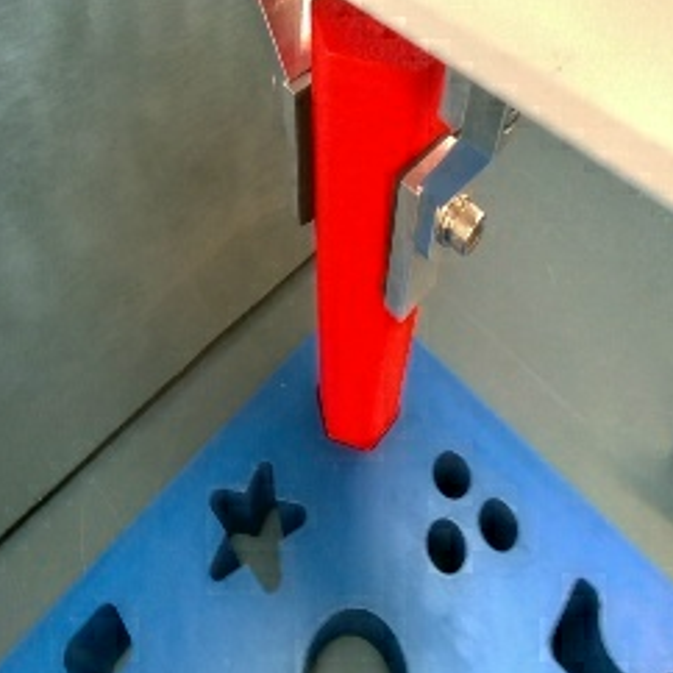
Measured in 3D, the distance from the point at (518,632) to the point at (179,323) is 22.9 centimetres.
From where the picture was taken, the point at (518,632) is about 18.1 centimetres away.
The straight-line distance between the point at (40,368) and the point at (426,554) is 22.3 centimetres.
